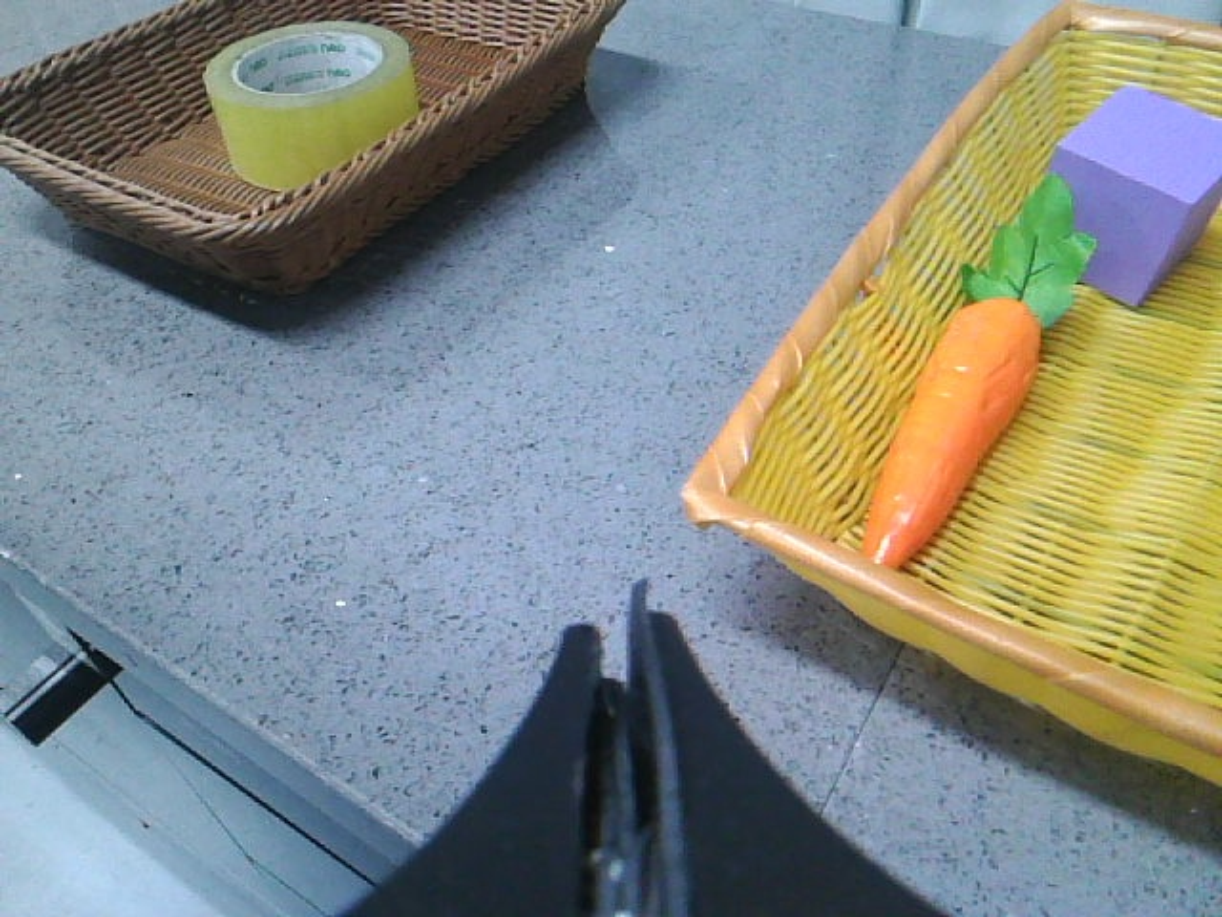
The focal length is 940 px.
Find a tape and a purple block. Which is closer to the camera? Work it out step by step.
Tape: at (310, 100), depth ≈ 48.2 cm
Purple block: at (1140, 182), depth ≈ 38.2 cm
Compare the depths: 38.2 < 48.2
Answer: purple block
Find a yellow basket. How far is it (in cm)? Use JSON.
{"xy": [764, 430], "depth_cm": 30.3}
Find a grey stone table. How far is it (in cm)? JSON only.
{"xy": [461, 440], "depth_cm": 39.5}
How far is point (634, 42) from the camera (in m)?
0.676
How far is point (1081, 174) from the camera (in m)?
0.398
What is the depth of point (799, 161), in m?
0.549
